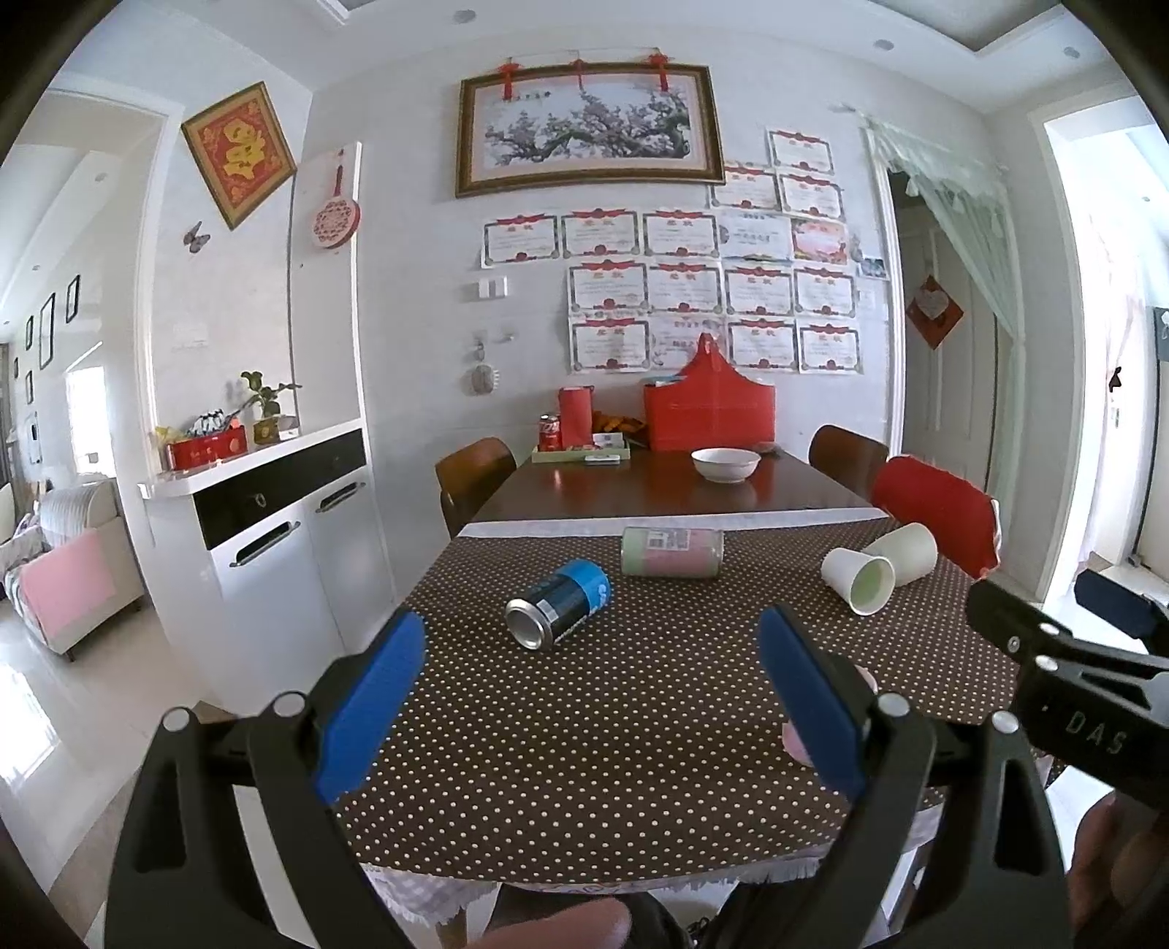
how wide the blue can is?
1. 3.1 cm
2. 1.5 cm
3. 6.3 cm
3. 6.3 cm
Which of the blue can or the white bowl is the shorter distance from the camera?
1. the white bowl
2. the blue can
2. the blue can
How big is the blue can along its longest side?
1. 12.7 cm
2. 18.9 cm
1. 12.7 cm
